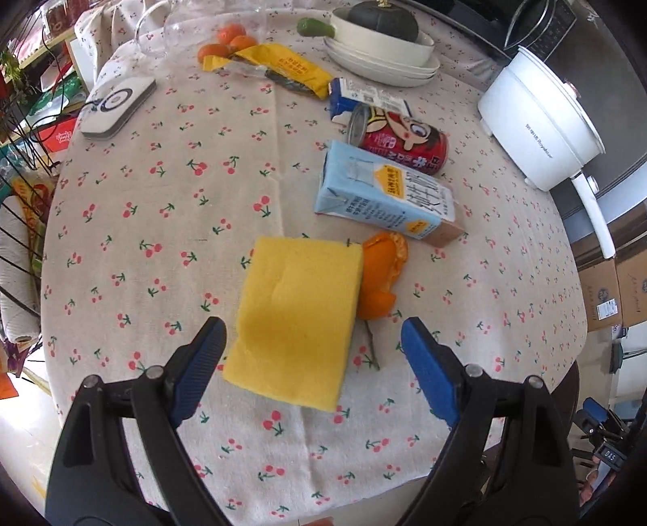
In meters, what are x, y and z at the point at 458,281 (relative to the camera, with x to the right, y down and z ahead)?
(0.128, 0.023, 0.193)

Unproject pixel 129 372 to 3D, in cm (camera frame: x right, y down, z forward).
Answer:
(-12.2, 7.8, 11.8)

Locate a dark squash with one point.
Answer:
(384, 22)

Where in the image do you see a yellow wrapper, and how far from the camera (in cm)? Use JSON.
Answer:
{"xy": [279, 64], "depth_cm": 22.4}

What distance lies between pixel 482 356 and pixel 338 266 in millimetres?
167

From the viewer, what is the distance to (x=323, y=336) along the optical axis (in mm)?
111

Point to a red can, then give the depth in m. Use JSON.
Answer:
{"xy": [399, 140], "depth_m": 0.177}

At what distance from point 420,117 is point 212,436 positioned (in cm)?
37.1

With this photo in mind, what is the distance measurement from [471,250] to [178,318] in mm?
243

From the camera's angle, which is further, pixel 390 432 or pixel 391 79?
pixel 391 79

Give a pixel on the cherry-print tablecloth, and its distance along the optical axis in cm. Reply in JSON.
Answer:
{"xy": [162, 210], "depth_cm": 15.8}

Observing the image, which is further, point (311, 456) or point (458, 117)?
point (458, 117)

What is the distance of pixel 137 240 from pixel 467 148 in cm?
37.1

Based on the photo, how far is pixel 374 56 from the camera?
22.4cm

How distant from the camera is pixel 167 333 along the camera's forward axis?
0.440 ft

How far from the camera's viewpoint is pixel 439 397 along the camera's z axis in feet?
0.218

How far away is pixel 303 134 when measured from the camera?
0.208 meters

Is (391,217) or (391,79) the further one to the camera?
(391,79)

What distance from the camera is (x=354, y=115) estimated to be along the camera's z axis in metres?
0.189

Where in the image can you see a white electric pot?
(541, 121)

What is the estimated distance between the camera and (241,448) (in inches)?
4.65

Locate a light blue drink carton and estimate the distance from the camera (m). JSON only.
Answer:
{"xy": [383, 194], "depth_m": 0.157}

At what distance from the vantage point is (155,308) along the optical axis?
5.39 inches
